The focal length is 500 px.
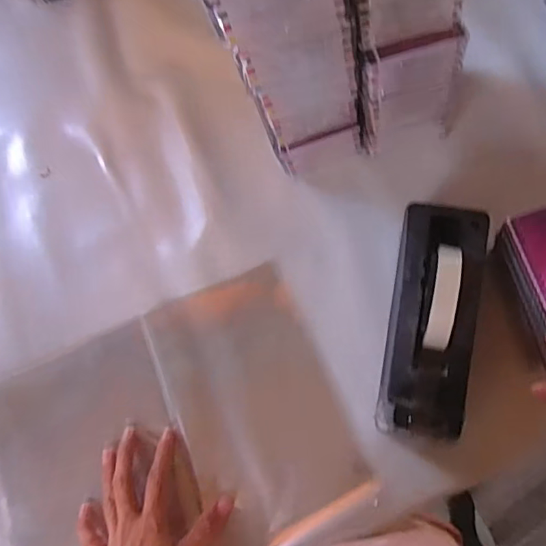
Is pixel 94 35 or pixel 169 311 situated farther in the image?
pixel 94 35

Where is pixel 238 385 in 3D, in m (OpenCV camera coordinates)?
(-0.031, 0.110, 0.526)

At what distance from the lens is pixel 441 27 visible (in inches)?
15.50

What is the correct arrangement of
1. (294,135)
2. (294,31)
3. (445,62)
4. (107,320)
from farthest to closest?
(107,320), (294,135), (445,62), (294,31)

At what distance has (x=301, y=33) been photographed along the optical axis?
357 millimetres

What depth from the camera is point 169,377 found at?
0.536 metres

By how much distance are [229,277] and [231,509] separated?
22.1 cm

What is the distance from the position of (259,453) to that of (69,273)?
280 millimetres

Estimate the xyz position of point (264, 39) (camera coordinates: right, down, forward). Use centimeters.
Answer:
(-0.5, -17.3, 35.6)

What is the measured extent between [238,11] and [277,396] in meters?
0.355

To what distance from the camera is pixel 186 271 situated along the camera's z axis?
55.7 cm

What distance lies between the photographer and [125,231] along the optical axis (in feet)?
1.905

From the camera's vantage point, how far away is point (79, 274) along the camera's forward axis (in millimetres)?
577

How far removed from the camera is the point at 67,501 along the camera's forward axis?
0.519m

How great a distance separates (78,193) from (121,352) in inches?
7.74

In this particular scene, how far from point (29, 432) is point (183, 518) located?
0.569 feet

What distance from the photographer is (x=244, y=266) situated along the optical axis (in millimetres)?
555

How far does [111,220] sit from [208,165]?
123mm

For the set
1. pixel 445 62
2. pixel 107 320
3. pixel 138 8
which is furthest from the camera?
pixel 138 8

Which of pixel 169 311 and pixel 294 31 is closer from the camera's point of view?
pixel 294 31

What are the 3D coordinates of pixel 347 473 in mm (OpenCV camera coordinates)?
(74, 187, 487)

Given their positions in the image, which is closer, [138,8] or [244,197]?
[244,197]

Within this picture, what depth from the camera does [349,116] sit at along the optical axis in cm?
50.3
